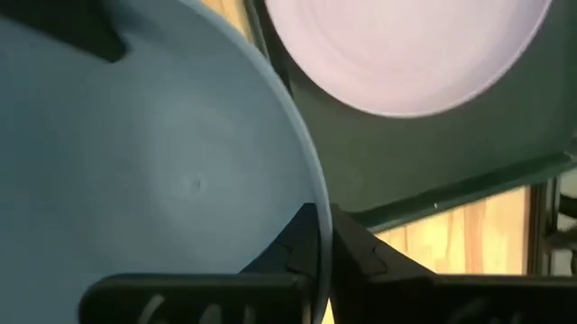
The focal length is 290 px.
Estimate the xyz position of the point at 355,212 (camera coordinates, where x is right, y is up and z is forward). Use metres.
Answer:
(0.068, -0.051, 0.307)

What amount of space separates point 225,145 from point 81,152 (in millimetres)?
64

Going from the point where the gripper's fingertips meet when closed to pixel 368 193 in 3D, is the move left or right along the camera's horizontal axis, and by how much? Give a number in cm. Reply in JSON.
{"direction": "right", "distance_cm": 7.0}

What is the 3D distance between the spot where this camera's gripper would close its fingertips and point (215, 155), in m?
0.06

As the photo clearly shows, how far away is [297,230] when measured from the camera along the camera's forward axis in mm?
81

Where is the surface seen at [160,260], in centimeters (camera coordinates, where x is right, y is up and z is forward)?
(-6.4, -4.8, 14.4)

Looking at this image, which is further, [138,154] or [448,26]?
[448,26]

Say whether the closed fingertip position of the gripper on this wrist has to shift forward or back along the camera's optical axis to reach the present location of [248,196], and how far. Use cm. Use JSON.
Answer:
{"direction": "forward", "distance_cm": 2.7}

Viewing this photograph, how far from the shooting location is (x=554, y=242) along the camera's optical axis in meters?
0.36

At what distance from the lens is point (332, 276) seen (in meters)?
0.08

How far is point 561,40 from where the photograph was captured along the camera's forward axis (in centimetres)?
29.5

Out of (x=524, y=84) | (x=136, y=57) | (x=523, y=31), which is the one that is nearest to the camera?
(x=136, y=57)

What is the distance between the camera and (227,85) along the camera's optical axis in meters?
0.11

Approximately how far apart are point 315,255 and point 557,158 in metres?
0.38

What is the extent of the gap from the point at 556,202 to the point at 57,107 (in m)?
0.48

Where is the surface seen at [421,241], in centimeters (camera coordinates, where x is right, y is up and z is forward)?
(15.3, -9.1, 34.2)

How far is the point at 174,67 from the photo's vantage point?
117 mm

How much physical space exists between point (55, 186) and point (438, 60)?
0.994 ft

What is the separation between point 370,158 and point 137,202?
0.723 feet

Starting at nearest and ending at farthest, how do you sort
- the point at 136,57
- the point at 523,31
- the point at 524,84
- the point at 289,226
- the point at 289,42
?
the point at 289,226, the point at 136,57, the point at 289,42, the point at 523,31, the point at 524,84

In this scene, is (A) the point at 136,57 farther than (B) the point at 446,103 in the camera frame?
No

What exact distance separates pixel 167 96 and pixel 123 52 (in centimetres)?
2.3

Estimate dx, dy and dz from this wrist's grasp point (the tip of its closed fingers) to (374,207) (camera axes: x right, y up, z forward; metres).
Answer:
(0.078, -0.028, 0.201)

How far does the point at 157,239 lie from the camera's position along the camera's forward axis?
0.15 metres

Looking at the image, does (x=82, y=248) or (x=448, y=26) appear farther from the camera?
(x=448, y=26)

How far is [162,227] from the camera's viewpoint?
0.483ft

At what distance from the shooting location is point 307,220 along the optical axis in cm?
8.9
